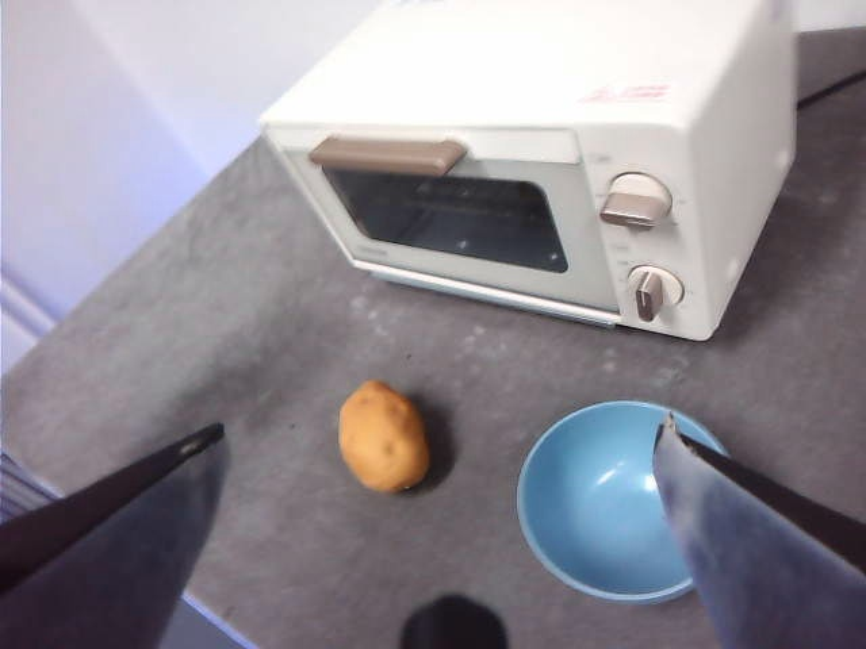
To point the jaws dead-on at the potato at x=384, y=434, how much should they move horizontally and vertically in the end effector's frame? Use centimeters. Left 4.1 cm, down 15.9 cm
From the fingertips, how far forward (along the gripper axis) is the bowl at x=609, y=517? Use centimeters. 20.2 cm
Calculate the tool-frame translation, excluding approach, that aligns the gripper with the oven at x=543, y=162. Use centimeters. Right 6.1 cm, up 2.8 cm
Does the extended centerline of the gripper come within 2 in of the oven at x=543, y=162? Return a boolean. False
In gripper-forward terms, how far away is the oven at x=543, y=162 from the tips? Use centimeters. 26.9 cm
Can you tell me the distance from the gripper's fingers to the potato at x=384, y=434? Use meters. 0.308 m
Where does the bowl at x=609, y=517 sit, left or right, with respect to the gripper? Right
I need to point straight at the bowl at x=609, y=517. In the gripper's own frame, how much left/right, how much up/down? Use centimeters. Right 10.6 cm, down 18.4 cm
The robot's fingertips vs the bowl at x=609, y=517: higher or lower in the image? Higher
